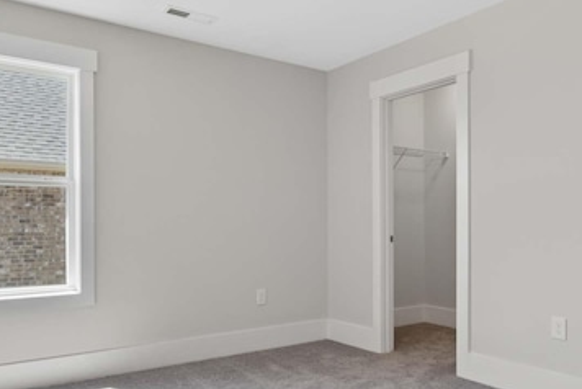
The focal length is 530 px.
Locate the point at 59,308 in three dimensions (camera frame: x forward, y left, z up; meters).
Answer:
(3.38, 1.49, -0.74)

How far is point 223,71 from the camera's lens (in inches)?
166

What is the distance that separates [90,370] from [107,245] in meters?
0.83

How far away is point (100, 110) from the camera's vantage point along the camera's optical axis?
11.9ft

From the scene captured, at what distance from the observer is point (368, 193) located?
14.2ft

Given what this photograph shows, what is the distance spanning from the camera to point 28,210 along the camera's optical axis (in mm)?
3387

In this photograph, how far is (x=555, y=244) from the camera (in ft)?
9.86

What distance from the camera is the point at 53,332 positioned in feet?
11.0

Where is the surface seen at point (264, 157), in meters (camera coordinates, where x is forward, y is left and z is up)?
(4.40, 0.22, 0.29)

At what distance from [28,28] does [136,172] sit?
43.3 inches

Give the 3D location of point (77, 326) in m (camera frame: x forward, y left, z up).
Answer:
(3.44, 1.40, -0.87)

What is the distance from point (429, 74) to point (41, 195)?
2750 millimetres

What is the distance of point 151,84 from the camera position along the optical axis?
386cm

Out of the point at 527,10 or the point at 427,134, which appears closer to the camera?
the point at 527,10

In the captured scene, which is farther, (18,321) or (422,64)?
(422,64)

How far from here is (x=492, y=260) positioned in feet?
10.9

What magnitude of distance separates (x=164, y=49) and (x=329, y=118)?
1.56m

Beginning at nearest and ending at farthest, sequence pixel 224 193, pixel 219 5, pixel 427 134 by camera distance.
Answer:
pixel 219 5 < pixel 224 193 < pixel 427 134

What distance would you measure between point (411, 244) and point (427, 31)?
2.35m

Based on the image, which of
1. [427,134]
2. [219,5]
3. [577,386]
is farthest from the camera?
[427,134]

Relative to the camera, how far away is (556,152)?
3038mm

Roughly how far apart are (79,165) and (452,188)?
3.53m

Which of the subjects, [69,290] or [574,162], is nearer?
[574,162]
